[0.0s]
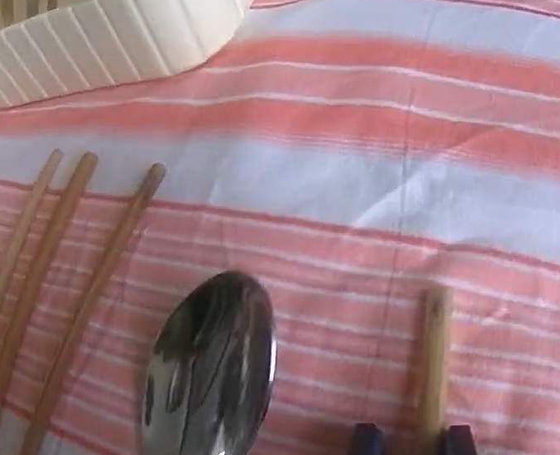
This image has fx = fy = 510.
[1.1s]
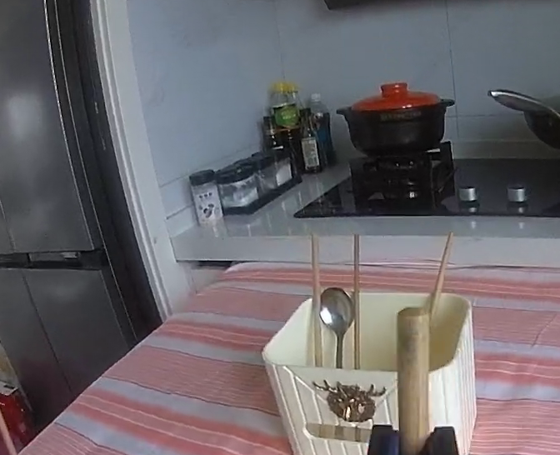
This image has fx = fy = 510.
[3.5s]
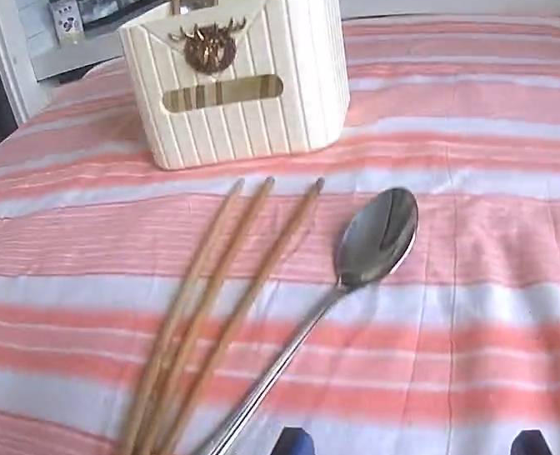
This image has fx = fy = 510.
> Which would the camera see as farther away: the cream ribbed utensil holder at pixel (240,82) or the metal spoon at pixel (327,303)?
the cream ribbed utensil holder
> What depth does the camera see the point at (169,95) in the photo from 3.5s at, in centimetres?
38.5 cm
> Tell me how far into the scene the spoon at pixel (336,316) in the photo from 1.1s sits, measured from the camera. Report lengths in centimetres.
48.5 cm
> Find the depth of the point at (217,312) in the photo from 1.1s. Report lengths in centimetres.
80.3 cm
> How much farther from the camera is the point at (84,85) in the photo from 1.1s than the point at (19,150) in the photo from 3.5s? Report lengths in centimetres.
35.7 cm
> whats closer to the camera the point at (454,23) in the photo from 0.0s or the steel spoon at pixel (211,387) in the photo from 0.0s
the steel spoon at pixel (211,387) in the photo from 0.0s
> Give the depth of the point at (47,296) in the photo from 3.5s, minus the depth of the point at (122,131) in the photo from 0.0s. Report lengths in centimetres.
11.8 cm
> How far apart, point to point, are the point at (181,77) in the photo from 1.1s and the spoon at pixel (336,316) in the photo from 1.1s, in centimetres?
79.2 cm
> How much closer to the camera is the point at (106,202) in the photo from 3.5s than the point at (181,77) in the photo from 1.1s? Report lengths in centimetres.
68.9 cm
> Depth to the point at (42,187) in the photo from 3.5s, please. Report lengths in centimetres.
47.1 cm
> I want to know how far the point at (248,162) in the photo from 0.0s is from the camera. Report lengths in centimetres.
17.2 cm
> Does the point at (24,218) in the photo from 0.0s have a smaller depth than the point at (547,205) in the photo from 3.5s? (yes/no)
yes
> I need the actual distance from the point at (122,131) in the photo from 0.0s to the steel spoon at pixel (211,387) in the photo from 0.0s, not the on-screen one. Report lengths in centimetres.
12.4 cm
